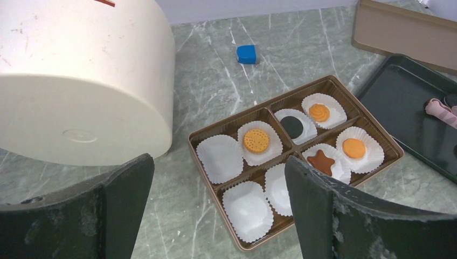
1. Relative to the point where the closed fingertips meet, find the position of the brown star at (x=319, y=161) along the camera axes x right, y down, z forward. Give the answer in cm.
(17.3, 3.8, 27.1)
